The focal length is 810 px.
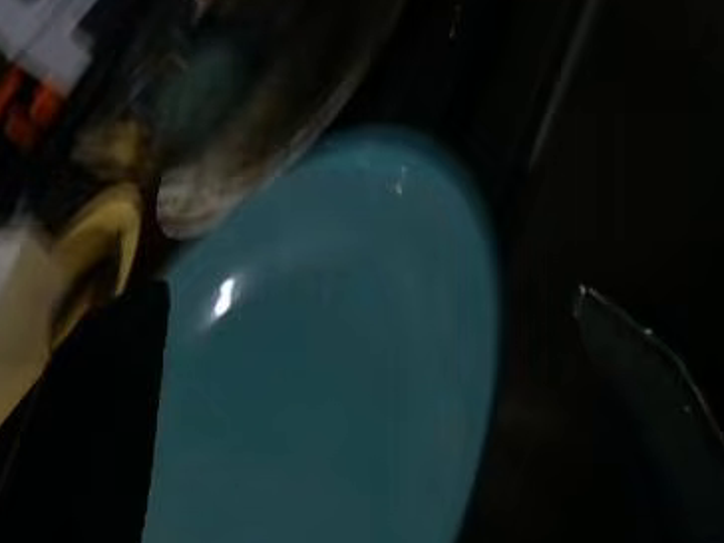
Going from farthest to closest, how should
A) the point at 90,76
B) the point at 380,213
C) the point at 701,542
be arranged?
the point at 90,76
the point at 380,213
the point at 701,542

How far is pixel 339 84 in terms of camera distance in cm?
35.6

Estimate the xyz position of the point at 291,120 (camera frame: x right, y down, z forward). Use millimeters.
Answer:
(-33, -69, 363)

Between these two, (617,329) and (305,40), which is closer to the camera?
(617,329)

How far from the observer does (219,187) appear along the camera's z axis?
0.370 metres

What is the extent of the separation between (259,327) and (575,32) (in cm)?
16.5

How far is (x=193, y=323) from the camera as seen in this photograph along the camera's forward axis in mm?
342

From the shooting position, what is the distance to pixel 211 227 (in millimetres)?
351

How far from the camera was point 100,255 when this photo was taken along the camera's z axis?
0.444 metres

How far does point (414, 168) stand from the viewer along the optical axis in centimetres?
26.1

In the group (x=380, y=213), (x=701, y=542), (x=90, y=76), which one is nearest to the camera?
(x=701, y=542)

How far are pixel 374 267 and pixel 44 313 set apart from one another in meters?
0.231

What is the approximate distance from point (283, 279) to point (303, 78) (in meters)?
0.109

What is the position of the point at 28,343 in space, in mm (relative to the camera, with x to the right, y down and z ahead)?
(-171, 37, 405)

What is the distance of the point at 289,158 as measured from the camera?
1.150ft

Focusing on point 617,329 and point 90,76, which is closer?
point 617,329

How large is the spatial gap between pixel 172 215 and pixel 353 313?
0.164 meters

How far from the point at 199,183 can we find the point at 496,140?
0.154 meters

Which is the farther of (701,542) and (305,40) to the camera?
(305,40)

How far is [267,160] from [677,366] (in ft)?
0.945

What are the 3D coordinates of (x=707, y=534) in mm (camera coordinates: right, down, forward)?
(33, 25, 83)

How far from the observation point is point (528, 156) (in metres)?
0.288

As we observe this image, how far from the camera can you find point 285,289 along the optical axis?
30.4 centimetres
